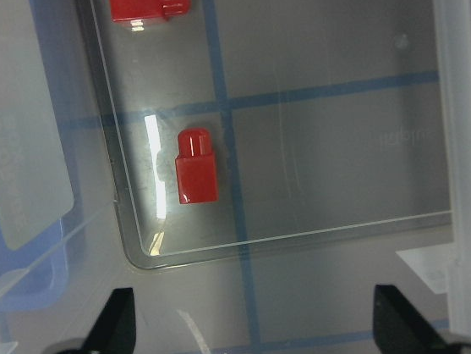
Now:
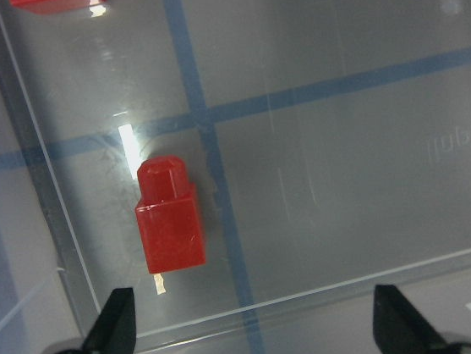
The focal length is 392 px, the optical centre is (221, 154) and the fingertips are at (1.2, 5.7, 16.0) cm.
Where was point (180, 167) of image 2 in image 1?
[206, 136]
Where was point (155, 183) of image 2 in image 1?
[189, 144]
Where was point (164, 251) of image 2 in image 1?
[191, 188]
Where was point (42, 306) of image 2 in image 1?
[99, 228]
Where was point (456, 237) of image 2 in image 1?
[396, 206]
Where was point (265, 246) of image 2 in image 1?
[258, 199]
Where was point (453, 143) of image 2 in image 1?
[398, 139]
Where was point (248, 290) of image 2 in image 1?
[244, 229]
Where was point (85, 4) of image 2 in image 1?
[155, 23]
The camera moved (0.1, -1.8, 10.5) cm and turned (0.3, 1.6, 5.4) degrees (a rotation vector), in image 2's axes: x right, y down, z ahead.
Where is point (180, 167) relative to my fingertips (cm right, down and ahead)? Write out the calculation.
In image 1: (206, 136)
Lens distortion: small
Corrected for the turn = (206, 136) rotated by (-0.3, -1.6, -5.4) degrees = (194, 140)
Shift in y = 140 - 167 = -27 px
Pixels from centre = 140 - 154 = -14 px
Depth = (focal length * move down - pixels from centre * move ahead) / shift = (392 * (-1.8) - (-14) * 10.5) / (-27) = (-705.6 - (-147)) / (-27) = -558.6 / (-27) = 20.7 cm
Right of the camera = (x - centre x) * depth / focal length = (180 - 221) * 20.7 / 392 = -2.2 cm
Down from the camera = (y - centre y) * depth / focal length = (167 - 154) * 20.7 / 392 = 0.7 cm
From the fingertips = (right, down, depth) - fingertips = (-2.2, 0.7, 20.7) - (1.2, 5.7, 16.0) = (-3.4, -5.0, 4.7) cm
Would the fingertips close on that exact spot? no
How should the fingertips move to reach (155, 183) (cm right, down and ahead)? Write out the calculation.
In image 1: (189, 144)
Lens distortion: small
Corrected for the turn = (189, 144) rotated by (-0.3, -1.6, -5.4) degrees = (177, 150)
Shift in y = 150 - 183 = -33 px
Pixels from centre = 150 - 154 = -4 px
Depth = (focal length * move down - pixels from centre * move ahead) / shift = (392 * (-1.8) - (-4) * 10.5) / (-33) = (-705.6 - (-42)) / (-33) = -663.6 / (-33) = 20.1 cm
Right of the camera = (x - centre x) * depth / focal length = (155 - 221) * 20.1 / 392 = -3.4 cm
Down from the camera = (y - centre y) * depth / focal length = (183 - 154) * 20.1 / 392 = 1.5 cm
From the fingertips = (right, down, depth) - fingertips = (-3.4, 1.5, 20.1) - (1.2, 5.7, 16.0) = (-4.6, -4.2, 4.1) cm
Would the fingertips close on that exact spot? no
